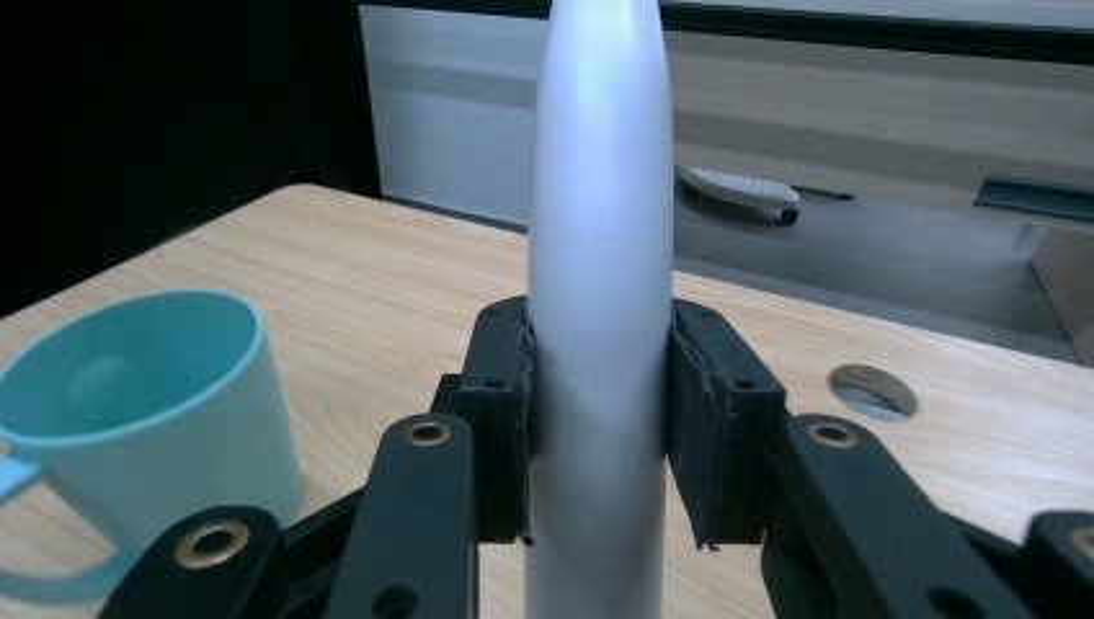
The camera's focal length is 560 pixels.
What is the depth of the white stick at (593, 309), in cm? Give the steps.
True span ≈ 2.3 cm
Opposite edges: (529, 309), (668, 310)
Span in the image = √((668 − 529)² + (310 − 309)²) = 139 px
Depth = focal length × true span ÷ span in the image = 560 × 2.3 ÷ 139 = 9.3 cm
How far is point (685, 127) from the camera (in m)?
1.29
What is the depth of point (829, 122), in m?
1.16
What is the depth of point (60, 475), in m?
0.19
